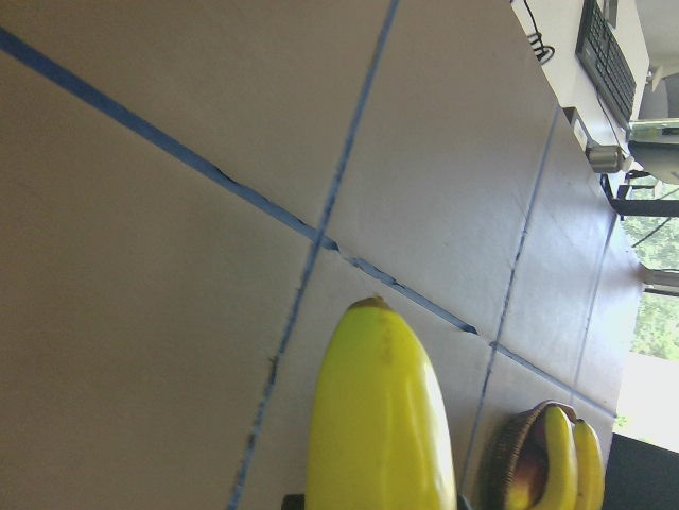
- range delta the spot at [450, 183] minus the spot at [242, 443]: 0.185 meters
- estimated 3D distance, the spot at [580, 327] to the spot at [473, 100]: 0.610 meters
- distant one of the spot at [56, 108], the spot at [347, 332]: the spot at [56, 108]
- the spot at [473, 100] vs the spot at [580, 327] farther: the spot at [580, 327]
